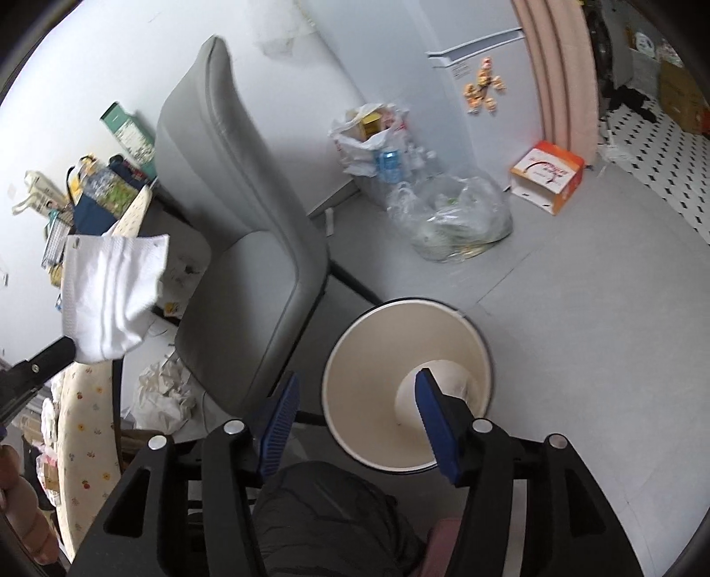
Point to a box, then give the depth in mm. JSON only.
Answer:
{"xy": [548, 175], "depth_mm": 672}

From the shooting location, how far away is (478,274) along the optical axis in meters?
0.79

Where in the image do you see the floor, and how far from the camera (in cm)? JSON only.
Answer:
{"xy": [577, 355], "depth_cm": 53.9}

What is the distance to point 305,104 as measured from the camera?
2.768 ft

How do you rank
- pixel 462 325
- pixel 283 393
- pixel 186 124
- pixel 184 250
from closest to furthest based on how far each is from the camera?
pixel 283 393
pixel 462 325
pixel 186 124
pixel 184 250

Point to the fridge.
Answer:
[484,67]

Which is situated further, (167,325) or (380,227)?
(167,325)

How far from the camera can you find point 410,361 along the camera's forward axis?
54.7 cm

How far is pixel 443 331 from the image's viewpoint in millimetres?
426

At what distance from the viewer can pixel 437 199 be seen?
2.517 feet

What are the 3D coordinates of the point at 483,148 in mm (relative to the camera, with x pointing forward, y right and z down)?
(666, 390, -478)

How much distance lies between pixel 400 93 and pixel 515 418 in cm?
102.2

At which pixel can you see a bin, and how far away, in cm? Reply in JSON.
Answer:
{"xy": [406, 351], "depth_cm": 50.9}

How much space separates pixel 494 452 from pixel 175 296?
1.37 metres

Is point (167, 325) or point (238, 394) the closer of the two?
point (238, 394)

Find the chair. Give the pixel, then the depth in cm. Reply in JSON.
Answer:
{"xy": [249, 249], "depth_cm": 63.8}

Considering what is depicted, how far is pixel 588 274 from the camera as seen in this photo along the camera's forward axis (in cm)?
59.5

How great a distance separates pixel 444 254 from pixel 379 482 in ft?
2.36

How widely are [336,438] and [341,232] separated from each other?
0.96 metres

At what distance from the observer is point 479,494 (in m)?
0.05

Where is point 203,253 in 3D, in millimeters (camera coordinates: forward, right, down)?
(1103, -698, -237)

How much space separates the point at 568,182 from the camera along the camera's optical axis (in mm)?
633
